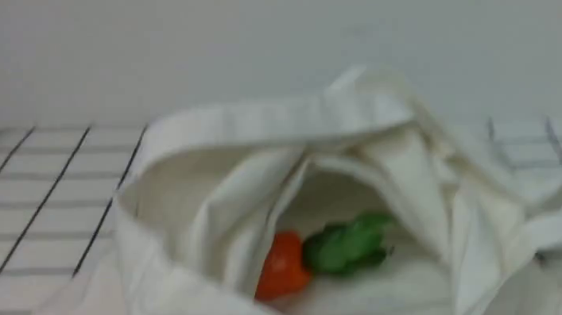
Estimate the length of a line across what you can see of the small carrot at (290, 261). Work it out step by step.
Real span: about 3.7 cm
Opposite edges: (279, 298), (298, 235)
Span in the image = sqrt((298 - 279)^2 + (298 - 235)^2) = 66 px
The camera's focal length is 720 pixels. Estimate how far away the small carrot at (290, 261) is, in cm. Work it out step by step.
Distance = focal length * real span / span in the image = 720 * 3.7 / 66 = 40.4 cm
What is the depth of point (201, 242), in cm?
31.4
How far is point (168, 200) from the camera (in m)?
0.323
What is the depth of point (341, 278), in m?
0.427
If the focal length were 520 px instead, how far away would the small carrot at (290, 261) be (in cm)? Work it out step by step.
Distance = focal length * real span / span in the image = 520 * 3.7 / 66 = 29.2 cm
